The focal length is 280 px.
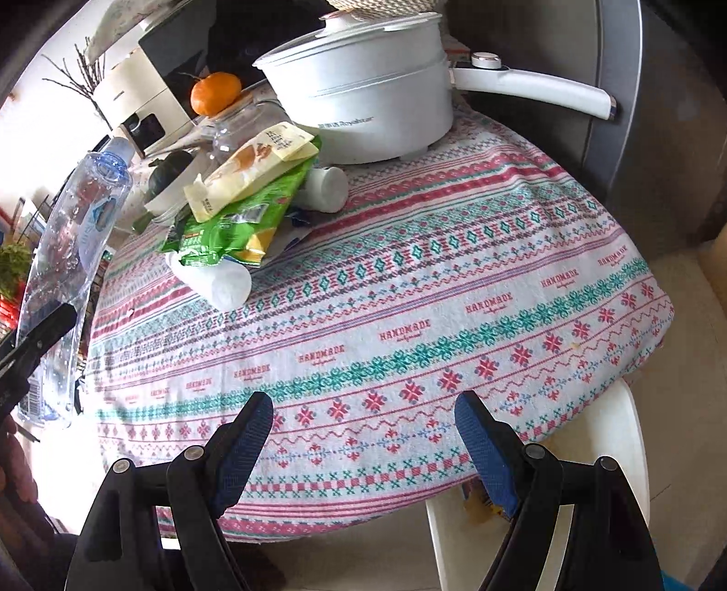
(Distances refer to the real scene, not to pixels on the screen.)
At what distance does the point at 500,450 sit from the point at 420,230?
0.718ft

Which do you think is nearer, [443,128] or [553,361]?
[553,361]

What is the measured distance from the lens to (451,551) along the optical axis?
15.5 centimetres

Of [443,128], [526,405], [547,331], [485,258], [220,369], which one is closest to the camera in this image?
[526,405]

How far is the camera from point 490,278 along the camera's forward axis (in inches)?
8.53

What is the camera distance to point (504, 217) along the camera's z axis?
242 millimetres

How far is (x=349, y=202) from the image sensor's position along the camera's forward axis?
0.309m

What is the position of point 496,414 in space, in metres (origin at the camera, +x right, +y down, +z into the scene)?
(0.092, 0.080, 0.165)

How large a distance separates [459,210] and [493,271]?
0.078m

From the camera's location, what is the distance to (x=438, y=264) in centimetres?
23.7

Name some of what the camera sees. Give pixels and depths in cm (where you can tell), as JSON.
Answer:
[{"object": "tangerine", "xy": [215, 92]}, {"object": "small bottle", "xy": [216, 280], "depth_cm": 25.0}, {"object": "wrappers", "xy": [235, 213], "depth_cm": 24.6}, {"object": "tablecloth", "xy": [409, 291], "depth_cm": 23.3}, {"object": "pot", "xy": [363, 103], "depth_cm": 24.4}]

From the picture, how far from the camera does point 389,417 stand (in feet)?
0.613

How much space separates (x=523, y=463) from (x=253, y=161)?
0.333 metres

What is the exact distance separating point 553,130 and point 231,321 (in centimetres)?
55.9

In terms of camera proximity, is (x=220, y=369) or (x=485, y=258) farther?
(x=220, y=369)

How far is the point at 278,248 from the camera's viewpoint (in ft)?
0.897

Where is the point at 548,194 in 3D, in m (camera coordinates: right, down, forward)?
(0.195, -0.112, 0.242)

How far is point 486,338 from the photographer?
19.4 centimetres
